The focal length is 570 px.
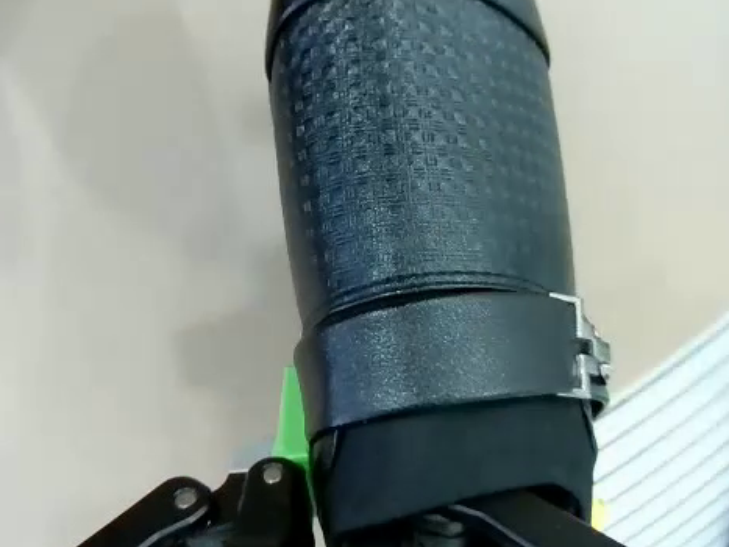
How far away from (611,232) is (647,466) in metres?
0.309

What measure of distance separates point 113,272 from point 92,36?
0.351 ft

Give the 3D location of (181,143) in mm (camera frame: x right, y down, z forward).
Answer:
(-78, -56, 229)

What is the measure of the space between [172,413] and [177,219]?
0.304ft

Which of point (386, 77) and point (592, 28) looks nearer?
point (386, 77)

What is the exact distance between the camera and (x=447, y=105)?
0.115 m

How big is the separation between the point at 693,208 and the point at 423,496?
0.809 ft

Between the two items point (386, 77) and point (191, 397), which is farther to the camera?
point (191, 397)

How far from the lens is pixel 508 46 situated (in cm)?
12.2

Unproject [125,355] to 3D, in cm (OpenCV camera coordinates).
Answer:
(-11.0, 3.9, 24.6)

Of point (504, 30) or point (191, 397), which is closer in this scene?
point (504, 30)

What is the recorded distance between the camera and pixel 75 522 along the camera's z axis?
0.260 metres

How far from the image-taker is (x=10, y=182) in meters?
0.223

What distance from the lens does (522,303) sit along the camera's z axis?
108 mm

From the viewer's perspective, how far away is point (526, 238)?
0.116m

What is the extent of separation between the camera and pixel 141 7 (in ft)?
0.701

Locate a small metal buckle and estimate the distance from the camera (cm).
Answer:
(584, 343), 11.4 cm

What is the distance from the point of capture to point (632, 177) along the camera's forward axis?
0.256 m
